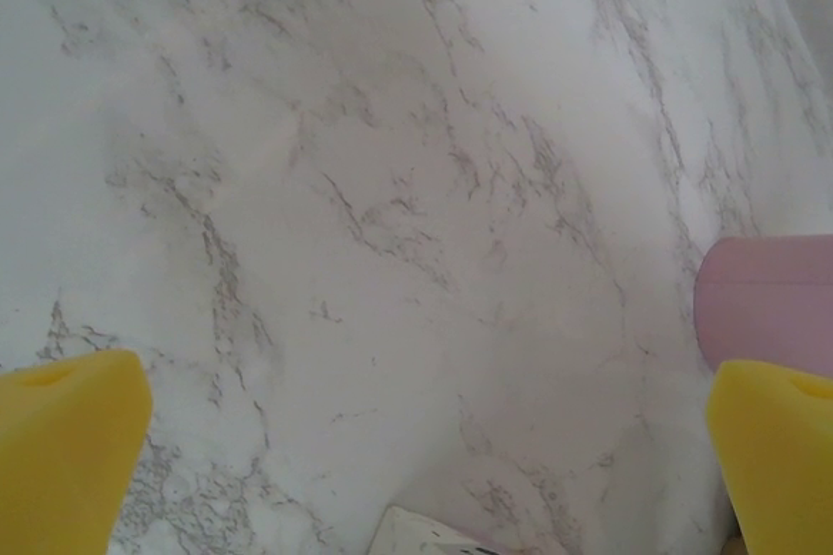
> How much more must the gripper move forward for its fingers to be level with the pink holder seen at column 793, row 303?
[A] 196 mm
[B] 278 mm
A
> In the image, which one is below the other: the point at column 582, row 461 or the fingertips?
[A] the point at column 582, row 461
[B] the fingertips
A
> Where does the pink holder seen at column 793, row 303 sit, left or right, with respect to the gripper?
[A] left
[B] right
B
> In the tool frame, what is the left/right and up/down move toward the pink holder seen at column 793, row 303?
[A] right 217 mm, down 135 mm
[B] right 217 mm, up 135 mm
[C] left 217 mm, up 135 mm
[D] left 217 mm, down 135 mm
A
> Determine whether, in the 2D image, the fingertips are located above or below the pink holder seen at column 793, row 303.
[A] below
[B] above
A
